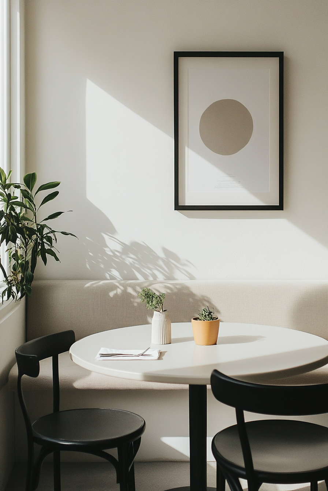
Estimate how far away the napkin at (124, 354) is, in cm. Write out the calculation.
Opposite edges: (97, 354), (160, 354)
Real size ≈ 23.6 cm
Size in the image = 160 - 97 = 63 px
Focal length ≈ 420 px
Depth = focal length * real size / size in the image = 420 * 23.6 / 63 = 157.3 cm
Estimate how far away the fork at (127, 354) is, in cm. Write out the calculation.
Opposite edges: (99, 355), (149, 349)
Real size ≈ 18.8 cm
Size in the image = sqrt((149 - 99)^2 + (355 - 349)^2) = 50 px
Depth = focal length * real size / size in the image = 420 * 18.8 / 50 = 157.9 cm
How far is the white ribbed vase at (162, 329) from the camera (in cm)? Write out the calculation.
Opposite edges: (161, 311), (161, 344)
Real size ≈ 14.1 cm
Size in the image = 344 - 311 = 33 px
Depth = focal length * real size / size in the image = 420 * 14.1 / 33 = 179.5 cm
